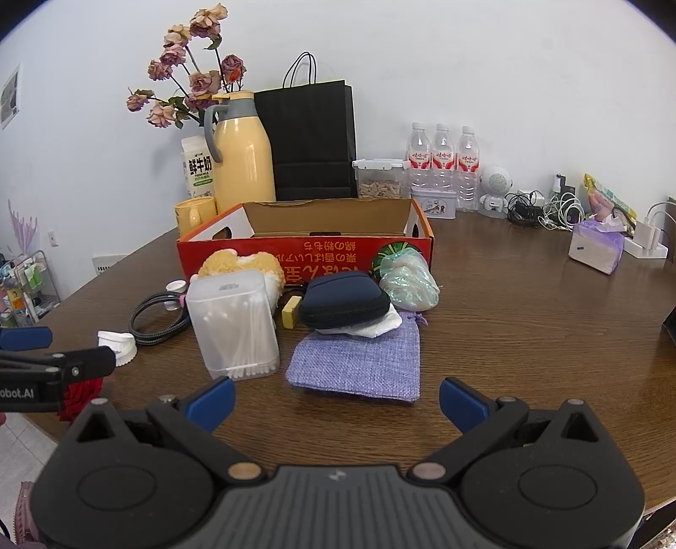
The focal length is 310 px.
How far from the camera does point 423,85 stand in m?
0.638

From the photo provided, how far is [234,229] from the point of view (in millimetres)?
528

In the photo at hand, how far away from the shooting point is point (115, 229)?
1.035m

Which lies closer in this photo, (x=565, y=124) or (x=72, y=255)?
(x=565, y=124)

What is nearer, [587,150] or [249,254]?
[249,254]

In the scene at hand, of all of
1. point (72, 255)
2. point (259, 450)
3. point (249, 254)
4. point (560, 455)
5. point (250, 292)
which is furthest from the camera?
point (72, 255)

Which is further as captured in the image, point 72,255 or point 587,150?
point 72,255

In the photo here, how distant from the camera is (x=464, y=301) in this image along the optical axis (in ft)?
1.164

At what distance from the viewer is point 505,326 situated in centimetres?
30.7

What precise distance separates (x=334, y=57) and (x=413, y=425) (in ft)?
2.801

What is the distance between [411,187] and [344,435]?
2.121 ft

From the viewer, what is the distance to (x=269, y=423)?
217mm

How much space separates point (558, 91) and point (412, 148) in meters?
0.476

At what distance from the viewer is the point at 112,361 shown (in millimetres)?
220

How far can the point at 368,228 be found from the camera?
56.8 cm

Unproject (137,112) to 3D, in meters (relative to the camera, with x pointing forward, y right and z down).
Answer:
(0.778, -0.705, -0.673)

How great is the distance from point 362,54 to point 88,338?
0.849 m

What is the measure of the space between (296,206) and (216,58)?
62.9 centimetres

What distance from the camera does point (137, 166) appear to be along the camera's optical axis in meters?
0.884

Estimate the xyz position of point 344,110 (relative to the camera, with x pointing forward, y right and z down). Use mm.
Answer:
(610, 14, -437)

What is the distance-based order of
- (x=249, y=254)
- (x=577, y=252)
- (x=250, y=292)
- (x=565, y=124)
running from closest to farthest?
(x=250, y=292)
(x=249, y=254)
(x=577, y=252)
(x=565, y=124)

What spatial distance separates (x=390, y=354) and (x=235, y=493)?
20.8 centimetres

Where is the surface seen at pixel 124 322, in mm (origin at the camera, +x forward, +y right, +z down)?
(345, -283, 23)
